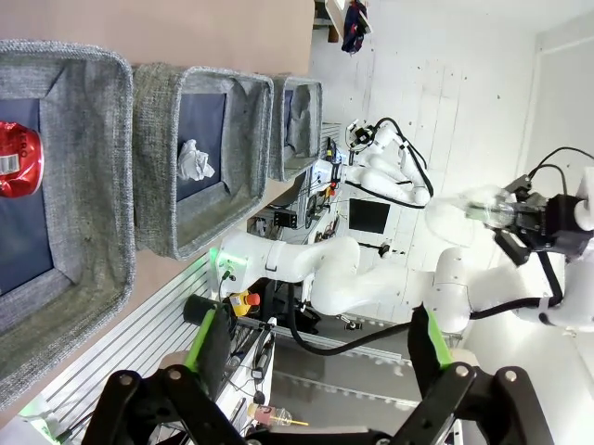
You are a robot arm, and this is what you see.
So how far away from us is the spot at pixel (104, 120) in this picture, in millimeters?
about 232 mm
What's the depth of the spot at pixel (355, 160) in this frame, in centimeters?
about 217.9 cm
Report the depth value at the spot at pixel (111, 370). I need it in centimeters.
about 55.9 cm
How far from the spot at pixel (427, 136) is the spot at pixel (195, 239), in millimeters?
about 3244 mm
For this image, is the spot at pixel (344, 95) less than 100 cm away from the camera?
nope
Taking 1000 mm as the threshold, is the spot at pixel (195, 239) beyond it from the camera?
nope
